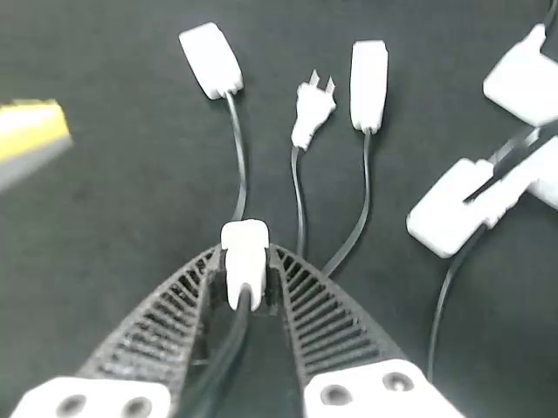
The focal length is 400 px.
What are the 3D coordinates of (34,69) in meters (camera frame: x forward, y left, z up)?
(0.326, 0.203, 0.116)

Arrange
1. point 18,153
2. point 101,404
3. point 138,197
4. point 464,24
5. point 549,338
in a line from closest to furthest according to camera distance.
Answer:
point 101,404
point 18,153
point 549,338
point 138,197
point 464,24

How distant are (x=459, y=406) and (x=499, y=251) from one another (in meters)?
0.088

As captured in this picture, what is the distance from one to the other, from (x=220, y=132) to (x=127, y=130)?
71 millimetres

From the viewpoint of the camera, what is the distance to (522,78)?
257 millimetres

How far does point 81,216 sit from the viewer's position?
26.6 cm

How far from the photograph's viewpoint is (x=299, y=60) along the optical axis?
301 millimetres

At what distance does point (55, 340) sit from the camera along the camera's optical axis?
23.5 centimetres

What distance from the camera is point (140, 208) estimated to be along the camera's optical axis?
26.4cm

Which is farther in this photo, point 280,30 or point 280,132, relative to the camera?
point 280,30

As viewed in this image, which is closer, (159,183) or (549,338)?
(549,338)

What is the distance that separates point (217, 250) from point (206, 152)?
15.9 cm

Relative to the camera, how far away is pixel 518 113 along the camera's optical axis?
26.3 cm

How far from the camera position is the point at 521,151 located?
9.38 inches

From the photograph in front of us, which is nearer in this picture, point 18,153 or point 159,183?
point 18,153

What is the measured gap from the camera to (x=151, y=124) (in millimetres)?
291

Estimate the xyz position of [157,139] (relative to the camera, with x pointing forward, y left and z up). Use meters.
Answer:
(0.285, 0.088, 0.051)

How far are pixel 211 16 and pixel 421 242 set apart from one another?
9.71 inches

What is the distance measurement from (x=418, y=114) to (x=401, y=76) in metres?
0.035

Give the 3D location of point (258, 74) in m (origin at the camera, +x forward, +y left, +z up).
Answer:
(0.300, 0.016, 0.102)

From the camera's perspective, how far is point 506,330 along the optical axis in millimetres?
217

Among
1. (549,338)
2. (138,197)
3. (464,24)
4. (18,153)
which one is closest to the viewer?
(18,153)

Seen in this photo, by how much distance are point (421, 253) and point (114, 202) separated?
20.0 centimetres
